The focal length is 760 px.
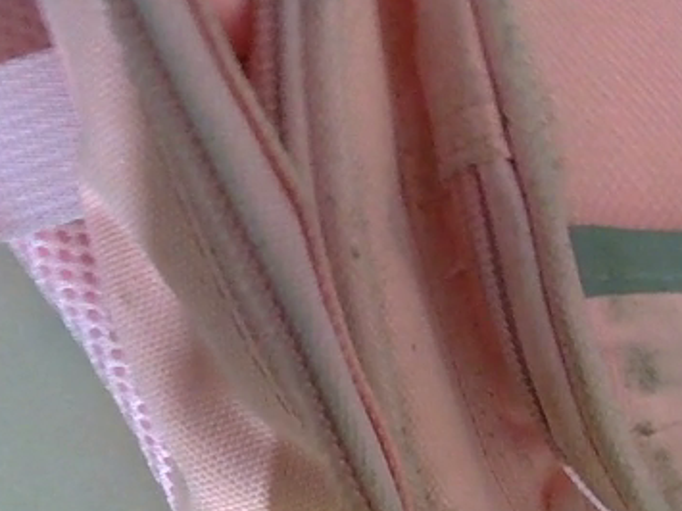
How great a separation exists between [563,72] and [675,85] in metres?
0.04

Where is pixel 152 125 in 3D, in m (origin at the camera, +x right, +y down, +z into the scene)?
(-0.021, -0.014, 0.087)

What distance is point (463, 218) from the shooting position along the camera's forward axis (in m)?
0.11

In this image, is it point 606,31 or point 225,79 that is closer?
point 225,79

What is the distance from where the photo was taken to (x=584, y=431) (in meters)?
0.11

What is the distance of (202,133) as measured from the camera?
8.3 cm

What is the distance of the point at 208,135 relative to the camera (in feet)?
0.27

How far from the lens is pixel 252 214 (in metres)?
0.08

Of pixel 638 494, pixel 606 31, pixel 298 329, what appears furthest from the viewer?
pixel 606 31

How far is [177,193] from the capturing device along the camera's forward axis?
88 millimetres

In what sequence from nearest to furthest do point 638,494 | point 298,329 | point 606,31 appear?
point 298,329 < point 638,494 < point 606,31

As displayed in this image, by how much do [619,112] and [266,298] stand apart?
0.283 ft

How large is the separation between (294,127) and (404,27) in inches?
1.26

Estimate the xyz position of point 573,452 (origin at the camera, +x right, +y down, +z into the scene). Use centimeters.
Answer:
(3.5, 2.9, 10.9)

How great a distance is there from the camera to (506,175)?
10.8 cm

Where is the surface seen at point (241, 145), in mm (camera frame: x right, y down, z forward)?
(-11, -12, 82)

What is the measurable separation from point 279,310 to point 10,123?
65 mm

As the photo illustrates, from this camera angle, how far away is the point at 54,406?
155mm

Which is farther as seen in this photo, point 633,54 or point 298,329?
point 633,54

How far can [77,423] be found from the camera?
0.517 feet

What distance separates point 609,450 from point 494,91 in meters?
0.06

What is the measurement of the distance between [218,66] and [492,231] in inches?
1.86

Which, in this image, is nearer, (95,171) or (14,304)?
(95,171)
